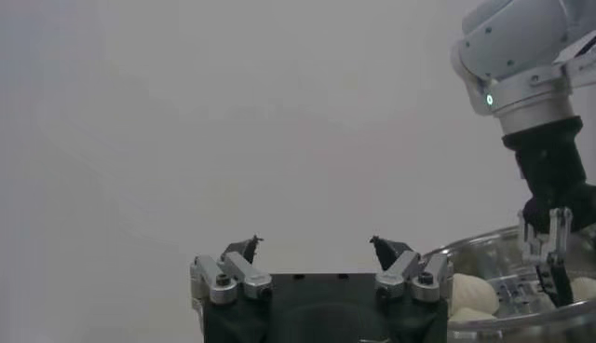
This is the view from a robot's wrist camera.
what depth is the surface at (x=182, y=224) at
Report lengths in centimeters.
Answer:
Approximately 65.0 cm
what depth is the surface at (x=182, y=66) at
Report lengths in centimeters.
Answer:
Approximately 67.1 cm
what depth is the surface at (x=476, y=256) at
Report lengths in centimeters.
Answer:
Approximately 49.1 cm
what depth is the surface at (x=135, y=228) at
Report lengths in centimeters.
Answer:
Approximately 64.0 cm
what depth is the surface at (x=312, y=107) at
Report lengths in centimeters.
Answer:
Approximately 70.0 cm
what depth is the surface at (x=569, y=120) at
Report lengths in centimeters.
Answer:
Approximately 28.4 cm
